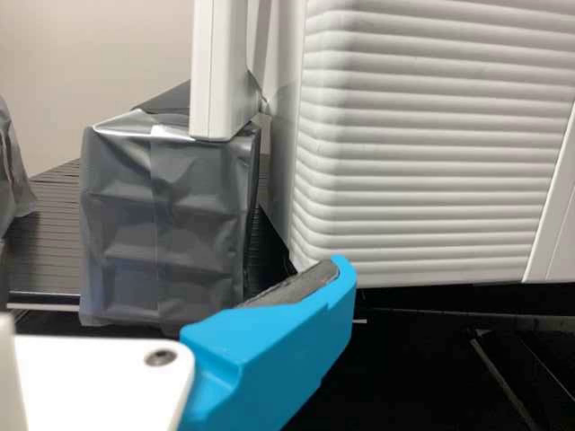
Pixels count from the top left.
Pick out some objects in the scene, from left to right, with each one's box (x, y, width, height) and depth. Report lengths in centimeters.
gray plastic wrapped package: [80, 107, 180, 223], 20.8 cm
white ribbed plastic case: [268, 0, 307, 287], 18.2 cm

